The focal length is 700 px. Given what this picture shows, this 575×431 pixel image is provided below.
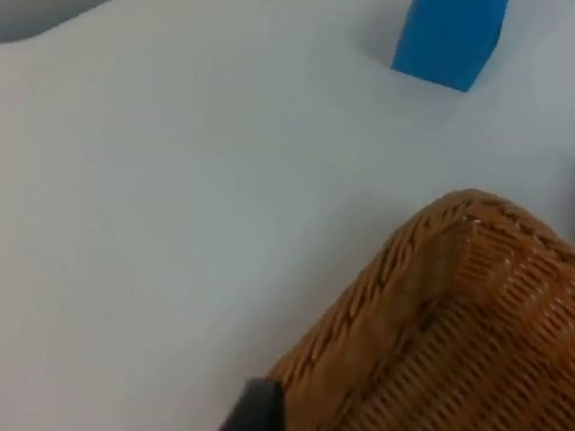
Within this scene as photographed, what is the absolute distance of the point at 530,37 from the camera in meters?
0.46

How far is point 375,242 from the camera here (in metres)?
0.39

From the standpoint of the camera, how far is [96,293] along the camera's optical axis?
1.188ft

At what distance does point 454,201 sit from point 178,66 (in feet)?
0.62

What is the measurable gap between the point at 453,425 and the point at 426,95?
197 mm

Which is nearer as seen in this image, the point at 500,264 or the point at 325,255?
the point at 500,264

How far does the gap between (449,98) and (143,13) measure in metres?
0.19

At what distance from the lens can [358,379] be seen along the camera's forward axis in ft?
1.12

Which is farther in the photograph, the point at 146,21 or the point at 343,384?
the point at 146,21

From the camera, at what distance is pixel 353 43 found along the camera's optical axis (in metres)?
0.44

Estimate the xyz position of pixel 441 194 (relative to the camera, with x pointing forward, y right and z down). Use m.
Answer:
(0.403, 0.088, -0.012)

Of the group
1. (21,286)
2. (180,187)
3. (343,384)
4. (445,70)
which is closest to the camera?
(343,384)

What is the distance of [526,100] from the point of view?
0.43m

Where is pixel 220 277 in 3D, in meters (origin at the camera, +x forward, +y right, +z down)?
(0.371, -0.035, 0.032)

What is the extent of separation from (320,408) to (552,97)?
0.813 feet

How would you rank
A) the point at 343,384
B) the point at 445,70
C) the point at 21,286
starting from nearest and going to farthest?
1. the point at 343,384
2. the point at 21,286
3. the point at 445,70

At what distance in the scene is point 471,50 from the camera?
398mm

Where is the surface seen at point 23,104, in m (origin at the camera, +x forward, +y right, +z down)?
(0.403, -0.147, -0.062)

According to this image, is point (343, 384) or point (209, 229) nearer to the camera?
point (343, 384)

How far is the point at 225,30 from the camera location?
1.434ft

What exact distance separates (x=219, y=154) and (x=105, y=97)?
0.242ft

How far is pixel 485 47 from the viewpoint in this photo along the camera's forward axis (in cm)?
39.4

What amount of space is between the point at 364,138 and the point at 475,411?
0.539 feet
